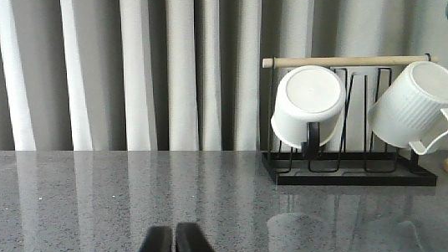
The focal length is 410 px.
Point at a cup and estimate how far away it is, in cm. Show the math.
Position in the image: (408, 117)
Edges: (407, 65), (407, 147)
Size in pixels = 147 − 65 = 82 px
Actual size ≈ 11.8 cm
Distance from the camera = focal length × actual size / size in pixels = 410 × 11.8 / 82 = 59.0 cm
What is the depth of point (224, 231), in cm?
46.1
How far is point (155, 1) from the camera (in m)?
0.740
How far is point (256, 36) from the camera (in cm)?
72.5
